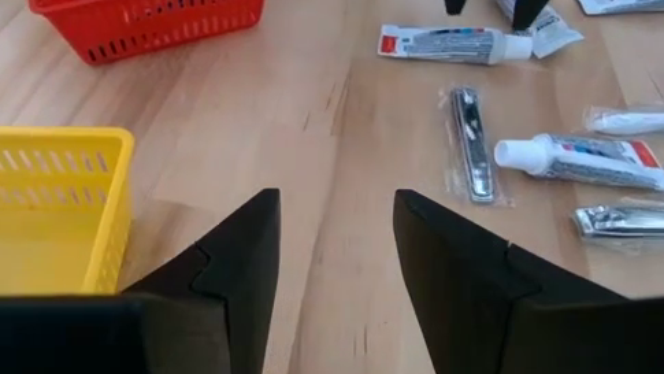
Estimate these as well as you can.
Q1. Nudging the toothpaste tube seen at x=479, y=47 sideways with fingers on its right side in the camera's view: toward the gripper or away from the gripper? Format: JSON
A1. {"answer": "toward the gripper"}

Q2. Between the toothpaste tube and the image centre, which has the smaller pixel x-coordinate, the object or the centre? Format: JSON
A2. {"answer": "the centre"}

